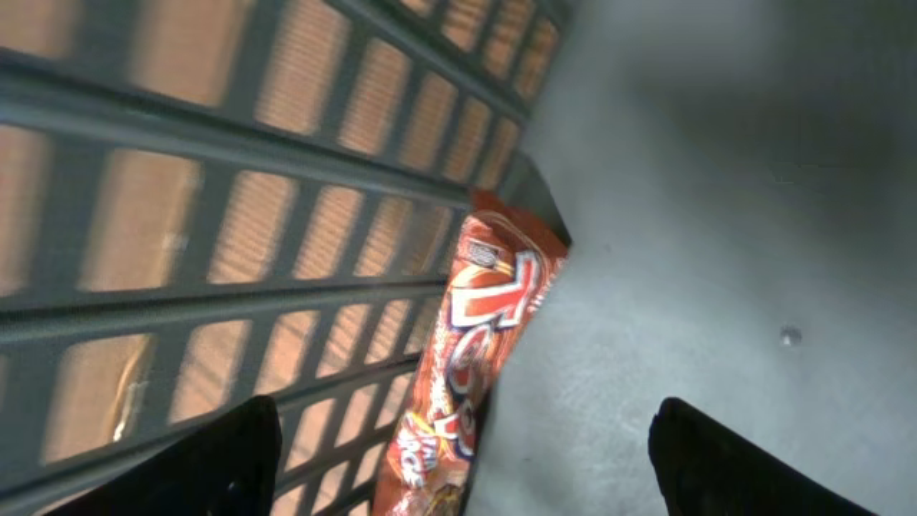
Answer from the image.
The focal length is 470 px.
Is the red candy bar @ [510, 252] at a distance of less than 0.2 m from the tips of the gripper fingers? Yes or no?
Yes
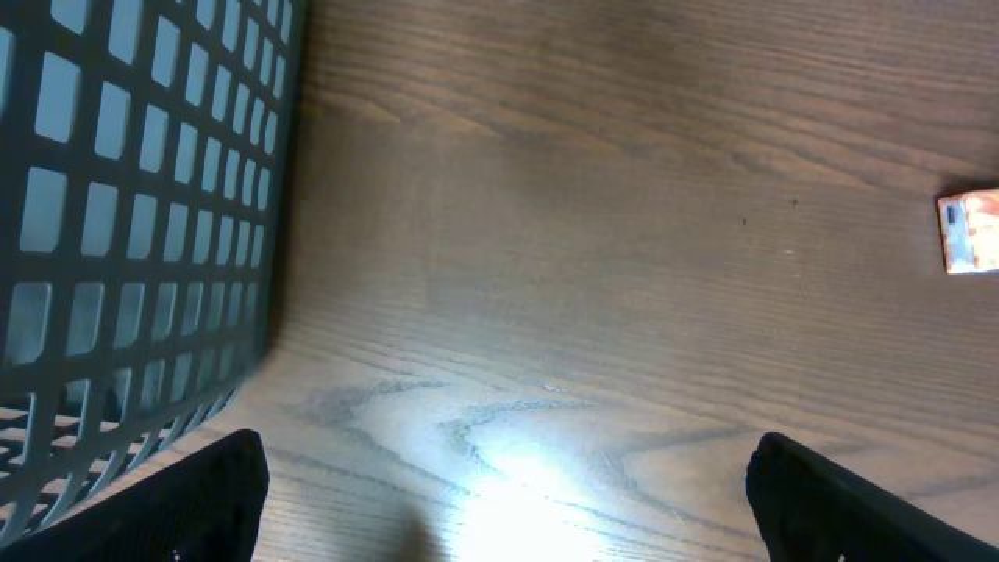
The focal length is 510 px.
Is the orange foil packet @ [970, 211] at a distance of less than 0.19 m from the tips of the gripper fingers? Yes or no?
No
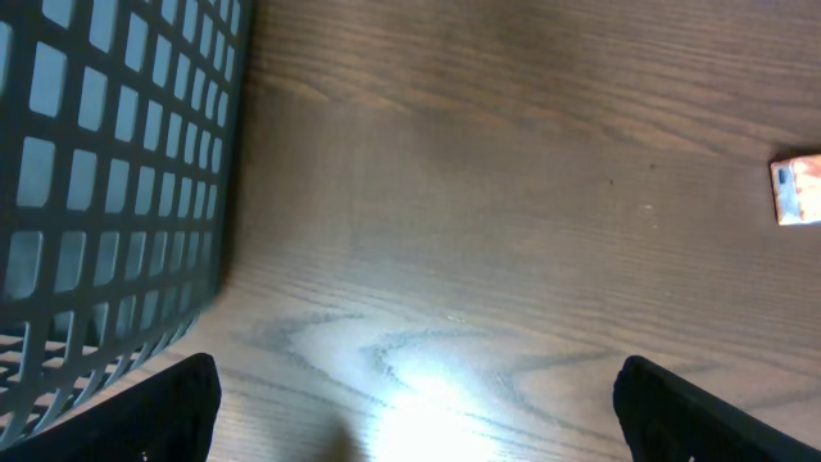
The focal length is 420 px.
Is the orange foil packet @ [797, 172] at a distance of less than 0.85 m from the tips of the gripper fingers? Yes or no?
Yes
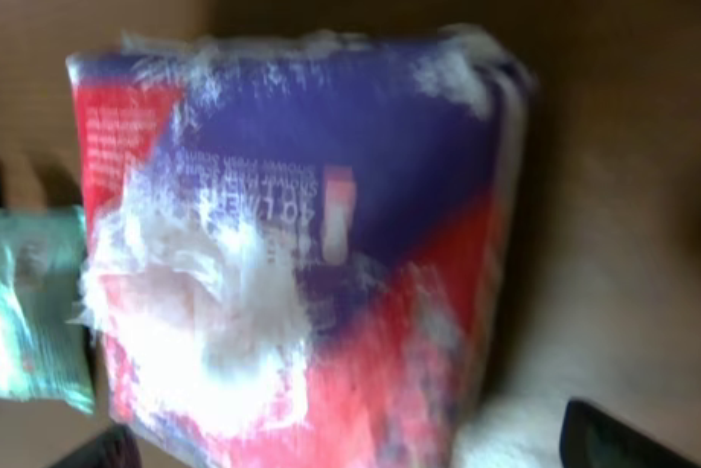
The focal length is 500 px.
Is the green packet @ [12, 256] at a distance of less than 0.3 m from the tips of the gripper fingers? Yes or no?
Yes
